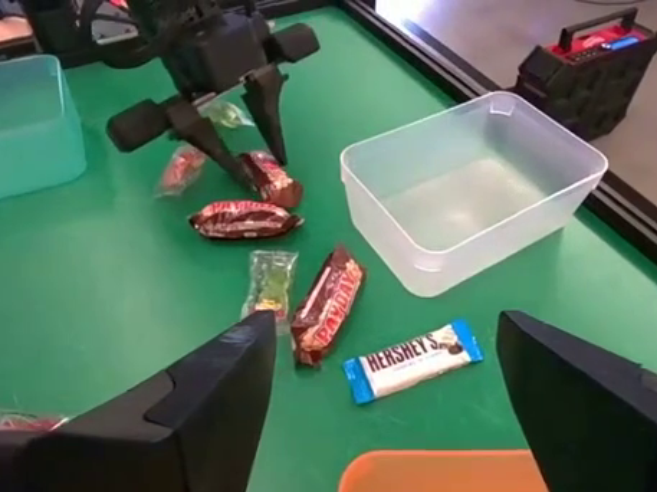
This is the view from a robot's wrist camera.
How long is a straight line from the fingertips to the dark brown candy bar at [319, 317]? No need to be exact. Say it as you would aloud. eight inches
